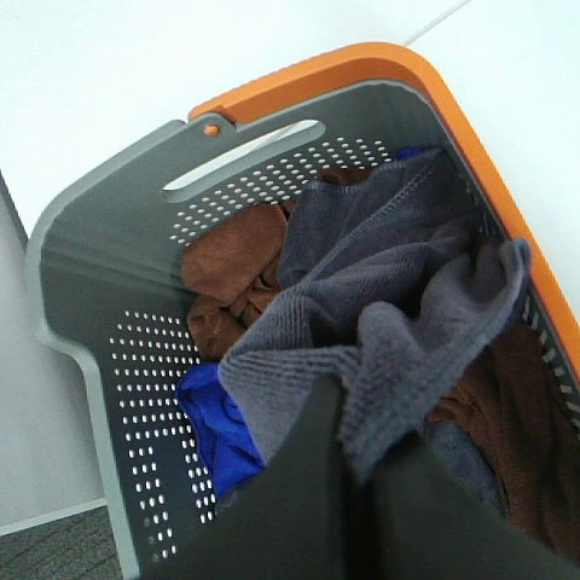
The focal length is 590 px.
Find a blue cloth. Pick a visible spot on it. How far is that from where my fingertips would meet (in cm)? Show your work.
Where the fingertips would meet: at (346, 420), depth ~ 12.1 cm
Blue cloth: at (215, 422), depth ~ 42.6 cm
Forward = object depth - fingertip depth = 42.6 - 12.1 = 30.5 cm
Right of the fingertips ~ -9.3 cm
Down from the fingertips ~ 8.1 cm
Distance = sqrt(forward**2 + right**2 + down**2) = sqrt(30.5**2 + (-9.3)**2 + 8.1**2) = 32.9 cm
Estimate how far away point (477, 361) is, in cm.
40.2
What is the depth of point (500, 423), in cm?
38.4
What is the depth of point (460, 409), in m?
0.422
